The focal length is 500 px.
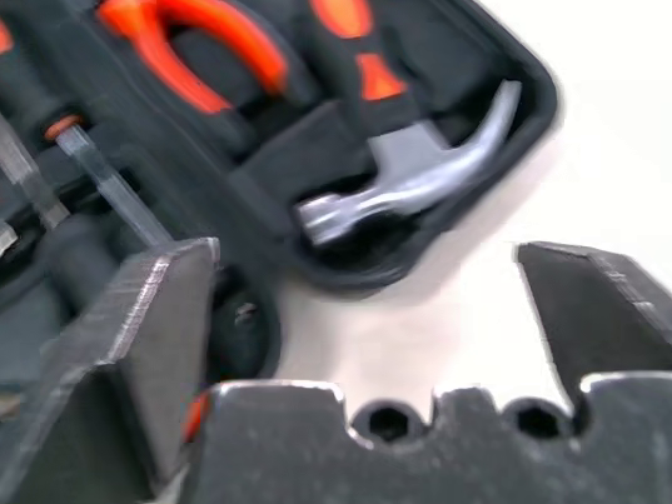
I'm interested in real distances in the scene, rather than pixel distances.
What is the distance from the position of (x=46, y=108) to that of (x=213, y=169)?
0.228ft

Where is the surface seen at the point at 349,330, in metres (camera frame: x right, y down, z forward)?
(0.005, 0.030, 0.192)

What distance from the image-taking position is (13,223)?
185mm

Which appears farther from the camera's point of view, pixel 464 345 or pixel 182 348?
pixel 464 345

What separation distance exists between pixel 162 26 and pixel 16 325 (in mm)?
130

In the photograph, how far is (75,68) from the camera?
19.1 cm

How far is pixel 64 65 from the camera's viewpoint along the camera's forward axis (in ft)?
0.63

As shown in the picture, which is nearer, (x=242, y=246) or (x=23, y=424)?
(x=23, y=424)

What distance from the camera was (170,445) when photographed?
0.07 metres

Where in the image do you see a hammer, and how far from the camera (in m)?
(416, 180), 0.187 m

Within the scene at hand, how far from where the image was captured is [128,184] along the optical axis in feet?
0.62

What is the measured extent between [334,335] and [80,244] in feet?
0.33

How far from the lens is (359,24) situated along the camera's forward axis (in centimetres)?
19.4

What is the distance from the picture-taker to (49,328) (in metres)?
0.17

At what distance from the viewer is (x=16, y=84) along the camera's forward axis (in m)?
0.19

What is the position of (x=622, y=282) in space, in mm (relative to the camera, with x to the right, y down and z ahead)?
(42, 4, 72)

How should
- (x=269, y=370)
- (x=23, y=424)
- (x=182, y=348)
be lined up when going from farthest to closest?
(x=269, y=370) > (x=182, y=348) > (x=23, y=424)
